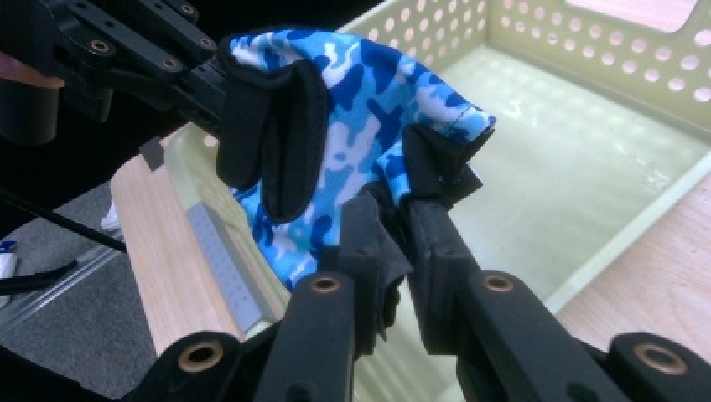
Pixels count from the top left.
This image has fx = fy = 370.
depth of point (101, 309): 42.7 inches.
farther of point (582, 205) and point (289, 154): Point (582, 205).
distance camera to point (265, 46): 5.1 inches.
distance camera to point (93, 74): 5.0 inches.
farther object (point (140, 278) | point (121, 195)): Point (121, 195).
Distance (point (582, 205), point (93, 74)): 10.1 inches.
